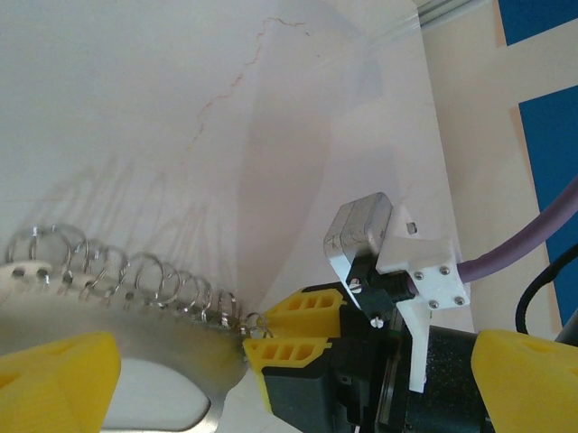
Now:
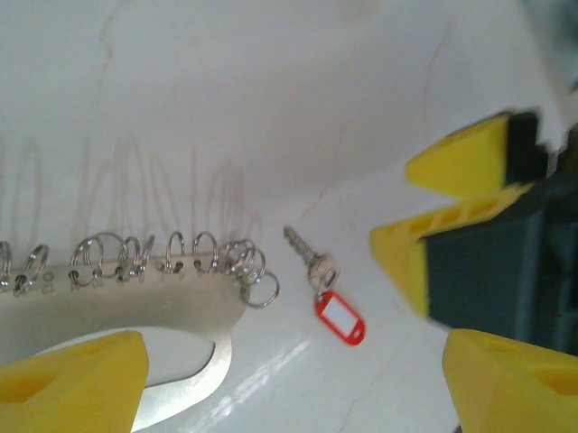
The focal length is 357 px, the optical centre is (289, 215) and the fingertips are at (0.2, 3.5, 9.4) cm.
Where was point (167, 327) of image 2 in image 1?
[177, 372]
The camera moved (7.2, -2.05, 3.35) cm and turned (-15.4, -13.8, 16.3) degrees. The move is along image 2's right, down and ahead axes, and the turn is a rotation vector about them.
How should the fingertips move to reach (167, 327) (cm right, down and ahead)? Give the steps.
Same point in image 1: (177, 372)
Lens distortion: small
Corrected for the turn = (177, 372) rotated by (15.4, 13.8, -16.3) degrees = (301, 275)
Disparity in x = 301 − 167 = 134 px
Pixels from centre = 301 − 289 = 12 px
Depth = (focal length × move right − pixels from centre × move ahead) / disparity = (357 × 7.2 − 12 × 3.35) / 134 = (2570.4 − 40.2) / 134 = 2530.2 / 134 = 18.9 cm
Right of the camera = (x − centre x) × depth / focal length = (167 − 289) × 18.9 / 357 = -6.5 cm
Down from the camera = (y − centre y) × depth / focal length = (327 − 215) × 18.9 / 357 = 5.9 cm
From the fingertips = (right, down, depth) − fingertips = (-6.5, 5.9, 18.9) − (0.2, 3.5, 9.4) = (-6.7, 2.4, 9.5) cm
Is that point where the fingertips would close? no
